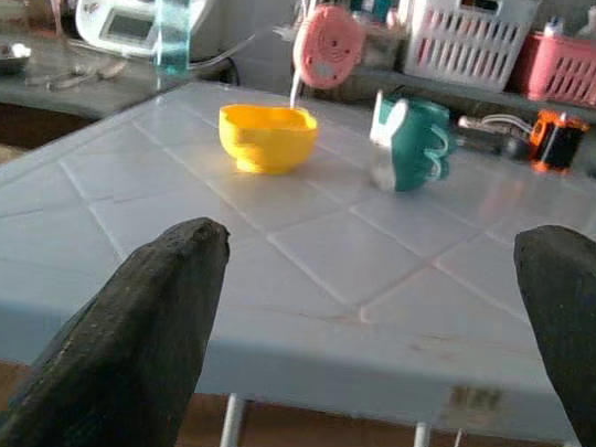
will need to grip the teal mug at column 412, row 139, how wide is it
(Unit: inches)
Around 3.5in.

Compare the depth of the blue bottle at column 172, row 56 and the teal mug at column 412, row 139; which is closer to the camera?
The teal mug.

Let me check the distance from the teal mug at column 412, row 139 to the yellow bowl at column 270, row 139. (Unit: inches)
Around 5.8in.

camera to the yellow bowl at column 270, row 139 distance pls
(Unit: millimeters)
Around 445mm.

